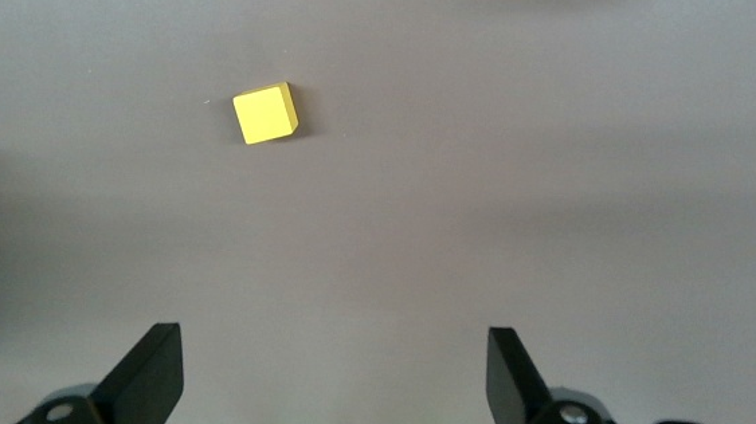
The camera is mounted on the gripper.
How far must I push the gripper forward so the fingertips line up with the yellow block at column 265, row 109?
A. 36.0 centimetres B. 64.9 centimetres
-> A
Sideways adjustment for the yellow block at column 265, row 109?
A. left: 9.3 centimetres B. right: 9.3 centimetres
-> A
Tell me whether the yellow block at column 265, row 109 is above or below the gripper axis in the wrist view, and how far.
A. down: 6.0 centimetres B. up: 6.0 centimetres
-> B
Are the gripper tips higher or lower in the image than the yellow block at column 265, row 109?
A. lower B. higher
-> A
